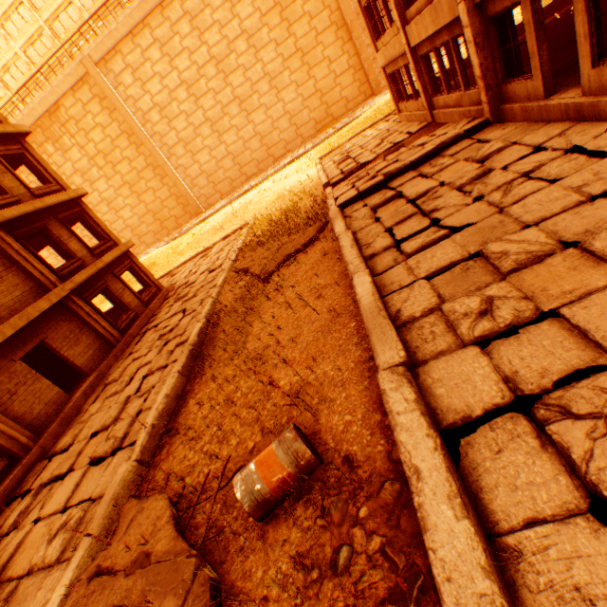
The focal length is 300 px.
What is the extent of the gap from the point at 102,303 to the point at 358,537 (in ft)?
112

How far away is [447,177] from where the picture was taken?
739 centimetres

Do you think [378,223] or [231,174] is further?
[231,174]

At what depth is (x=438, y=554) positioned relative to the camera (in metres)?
2.06

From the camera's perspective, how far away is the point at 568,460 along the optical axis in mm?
2215

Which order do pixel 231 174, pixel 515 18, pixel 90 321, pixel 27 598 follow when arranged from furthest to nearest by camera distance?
pixel 231 174 > pixel 515 18 > pixel 90 321 > pixel 27 598

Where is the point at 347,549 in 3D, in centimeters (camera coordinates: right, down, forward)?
(38, 211, 260)

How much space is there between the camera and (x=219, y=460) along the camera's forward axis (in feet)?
15.2

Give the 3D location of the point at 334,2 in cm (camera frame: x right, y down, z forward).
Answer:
(298, -2910, 2933)

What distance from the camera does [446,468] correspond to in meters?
2.45

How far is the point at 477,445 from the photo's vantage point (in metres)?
2.64

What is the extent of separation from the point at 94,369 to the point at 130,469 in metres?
7.70

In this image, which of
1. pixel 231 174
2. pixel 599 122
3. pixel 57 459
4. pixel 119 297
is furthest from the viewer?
pixel 231 174

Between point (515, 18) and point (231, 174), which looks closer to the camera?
point (515, 18)

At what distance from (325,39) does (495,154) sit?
109 feet

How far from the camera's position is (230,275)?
43.6 feet

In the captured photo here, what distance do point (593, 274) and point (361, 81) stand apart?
37.7m

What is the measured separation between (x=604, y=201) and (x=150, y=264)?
3057 cm

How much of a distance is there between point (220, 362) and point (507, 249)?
650 centimetres

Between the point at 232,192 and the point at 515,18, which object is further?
the point at 232,192

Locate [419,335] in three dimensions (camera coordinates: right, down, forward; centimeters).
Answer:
(152, 42, 397)

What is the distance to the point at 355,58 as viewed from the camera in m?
31.5

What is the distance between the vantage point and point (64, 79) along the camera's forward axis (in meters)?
32.2
